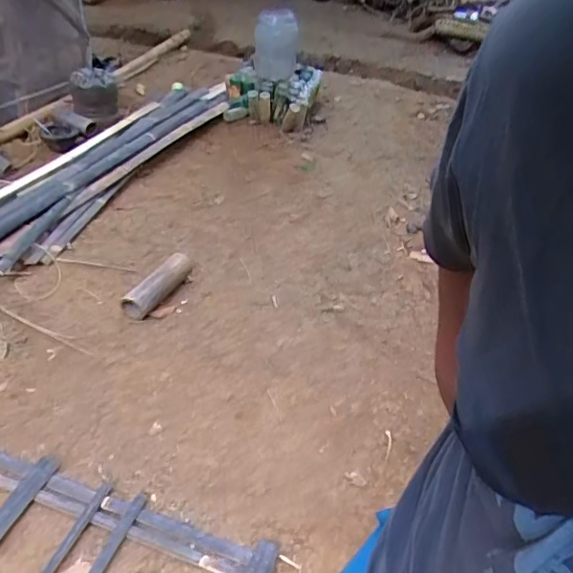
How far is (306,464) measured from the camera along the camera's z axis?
142.1 cm

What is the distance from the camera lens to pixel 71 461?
4.476 feet

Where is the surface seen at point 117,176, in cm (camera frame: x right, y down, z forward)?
(-70.0, -45.8, 223.4)

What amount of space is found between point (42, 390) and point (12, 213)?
0.846m

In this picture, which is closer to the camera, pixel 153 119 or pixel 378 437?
pixel 378 437

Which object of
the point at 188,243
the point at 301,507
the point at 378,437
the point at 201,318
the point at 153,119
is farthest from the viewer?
the point at 153,119

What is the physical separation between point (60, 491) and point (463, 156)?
1.341 metres

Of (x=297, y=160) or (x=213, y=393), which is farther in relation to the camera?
(x=297, y=160)

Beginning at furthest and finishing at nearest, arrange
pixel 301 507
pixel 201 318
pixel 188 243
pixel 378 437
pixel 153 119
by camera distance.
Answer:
pixel 153 119, pixel 188 243, pixel 201 318, pixel 378 437, pixel 301 507

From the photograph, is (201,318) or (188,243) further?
(188,243)

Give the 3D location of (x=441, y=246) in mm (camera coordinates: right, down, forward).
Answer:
(124, -32, 428)

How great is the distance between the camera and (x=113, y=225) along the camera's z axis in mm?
2154

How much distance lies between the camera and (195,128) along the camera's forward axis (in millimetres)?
2479

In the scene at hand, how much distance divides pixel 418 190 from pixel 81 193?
1.504 m

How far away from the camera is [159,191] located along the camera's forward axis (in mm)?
2286

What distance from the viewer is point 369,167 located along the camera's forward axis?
258.7cm

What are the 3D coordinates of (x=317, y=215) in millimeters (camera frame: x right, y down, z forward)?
(130, -297, 2245)

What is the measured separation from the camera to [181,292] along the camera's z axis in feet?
6.065

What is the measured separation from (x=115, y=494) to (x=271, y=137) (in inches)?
68.12

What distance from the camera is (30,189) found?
83.73 inches

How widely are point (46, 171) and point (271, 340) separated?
48.41 inches

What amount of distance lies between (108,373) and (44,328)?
0.954 feet

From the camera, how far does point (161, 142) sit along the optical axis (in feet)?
7.668
